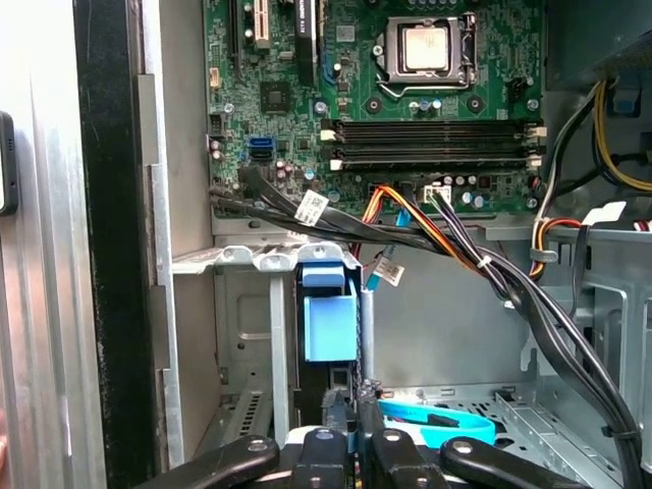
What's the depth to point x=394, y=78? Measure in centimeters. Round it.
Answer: 29 cm.
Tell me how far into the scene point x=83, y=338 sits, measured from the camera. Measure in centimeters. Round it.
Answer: 32 cm.
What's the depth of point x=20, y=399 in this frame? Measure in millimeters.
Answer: 320 mm.
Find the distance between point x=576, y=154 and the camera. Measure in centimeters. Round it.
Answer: 31 cm.
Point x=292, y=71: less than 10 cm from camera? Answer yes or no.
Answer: No.
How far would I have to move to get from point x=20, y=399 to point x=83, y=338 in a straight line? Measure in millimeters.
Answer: 73 mm.
